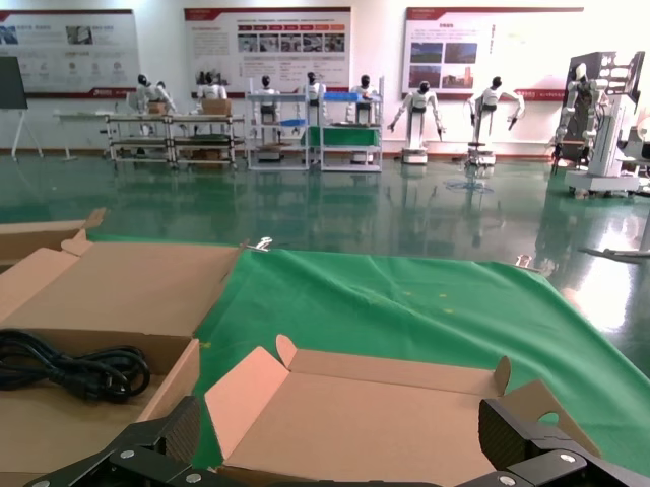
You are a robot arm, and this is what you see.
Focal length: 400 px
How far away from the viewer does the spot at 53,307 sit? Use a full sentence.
The spot at 53,307 has a depth from the camera of 48.3 cm.
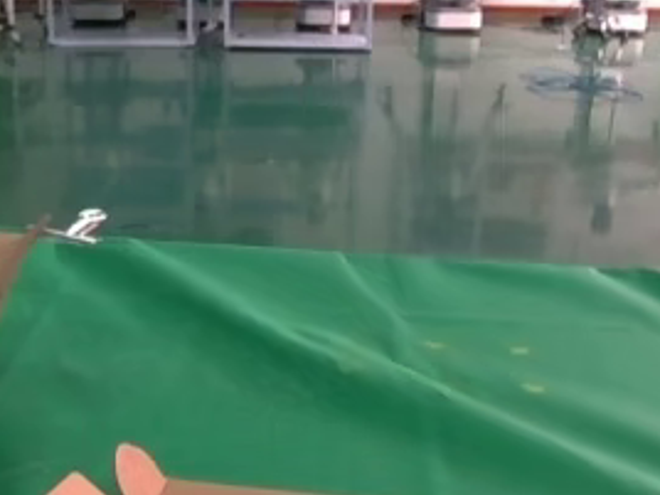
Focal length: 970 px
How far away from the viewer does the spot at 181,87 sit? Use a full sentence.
The spot at 181,87 has a depth from the camera of 440.2 cm.
